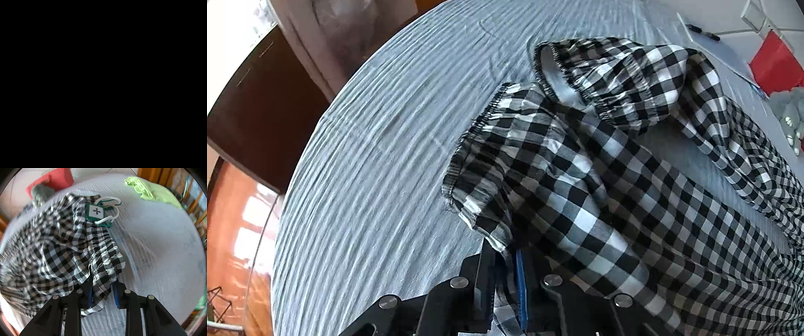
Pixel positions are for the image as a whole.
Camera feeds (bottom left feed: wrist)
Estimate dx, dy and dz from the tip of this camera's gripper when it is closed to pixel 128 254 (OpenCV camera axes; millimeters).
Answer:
(45, -38, 7)

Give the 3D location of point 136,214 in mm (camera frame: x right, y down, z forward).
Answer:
(82, -99, 166)

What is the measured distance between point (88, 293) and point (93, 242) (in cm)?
8.3

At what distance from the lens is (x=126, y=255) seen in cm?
13.5

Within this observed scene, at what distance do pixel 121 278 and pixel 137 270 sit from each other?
3.1cm

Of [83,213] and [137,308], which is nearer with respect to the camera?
[137,308]

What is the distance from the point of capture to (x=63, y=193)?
0.757ft

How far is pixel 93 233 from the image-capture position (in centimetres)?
13.6

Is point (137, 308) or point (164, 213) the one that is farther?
point (164, 213)

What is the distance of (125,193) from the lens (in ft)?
0.666

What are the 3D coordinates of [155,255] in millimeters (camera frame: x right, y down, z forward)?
(103, 1, 133)

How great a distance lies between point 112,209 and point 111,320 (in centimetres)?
23.5

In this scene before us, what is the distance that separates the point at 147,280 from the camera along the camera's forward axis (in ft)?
0.394

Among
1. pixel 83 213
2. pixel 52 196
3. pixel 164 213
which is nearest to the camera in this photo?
pixel 83 213

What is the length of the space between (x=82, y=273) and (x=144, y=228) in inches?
6.22

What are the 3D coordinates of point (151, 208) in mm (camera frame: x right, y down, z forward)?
(149, -142, 178)

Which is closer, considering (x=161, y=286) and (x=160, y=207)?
(x=161, y=286)

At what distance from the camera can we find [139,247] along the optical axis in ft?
0.456

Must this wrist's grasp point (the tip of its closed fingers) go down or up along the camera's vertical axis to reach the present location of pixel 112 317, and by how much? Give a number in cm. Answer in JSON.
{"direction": "down", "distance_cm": 6.8}

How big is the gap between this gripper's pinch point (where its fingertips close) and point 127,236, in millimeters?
90

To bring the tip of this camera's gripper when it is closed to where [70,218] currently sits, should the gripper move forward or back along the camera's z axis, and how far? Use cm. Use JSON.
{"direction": "forward", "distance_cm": 2.9}

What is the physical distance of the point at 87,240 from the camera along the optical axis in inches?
5.33

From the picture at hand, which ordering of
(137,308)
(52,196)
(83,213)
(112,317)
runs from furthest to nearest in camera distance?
(52,196)
(83,213)
(112,317)
(137,308)

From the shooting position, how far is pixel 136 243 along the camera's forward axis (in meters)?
0.142

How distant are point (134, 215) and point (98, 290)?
0.583ft

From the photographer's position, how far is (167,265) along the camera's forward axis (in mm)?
126

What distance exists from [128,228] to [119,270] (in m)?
0.099
